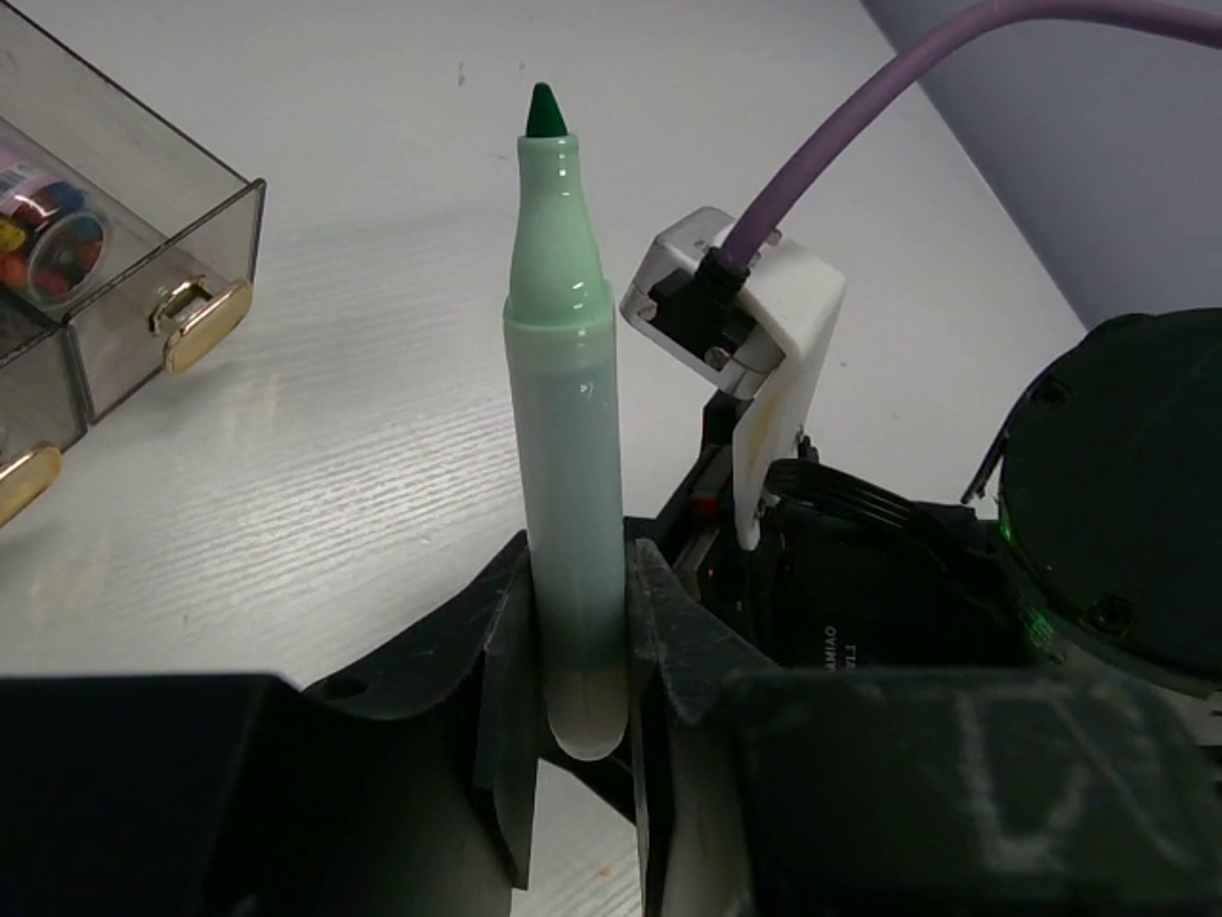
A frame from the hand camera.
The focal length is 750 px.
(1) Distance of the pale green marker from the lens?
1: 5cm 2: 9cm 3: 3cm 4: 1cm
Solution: 2
